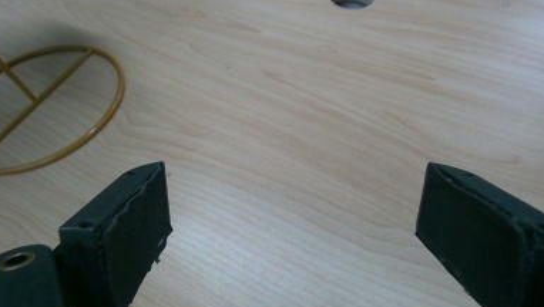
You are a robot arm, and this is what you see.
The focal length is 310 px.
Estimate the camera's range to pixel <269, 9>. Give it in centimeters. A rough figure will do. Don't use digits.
Thirty-five centimetres
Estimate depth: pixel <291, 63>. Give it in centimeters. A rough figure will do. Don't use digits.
Thirty centimetres
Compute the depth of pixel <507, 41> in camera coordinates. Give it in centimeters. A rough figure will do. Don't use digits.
Thirty centimetres
